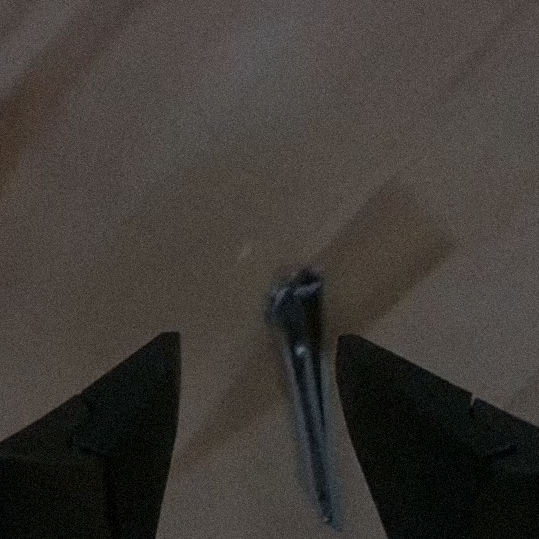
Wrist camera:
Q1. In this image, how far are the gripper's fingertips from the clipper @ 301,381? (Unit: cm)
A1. 4.8 centimeters

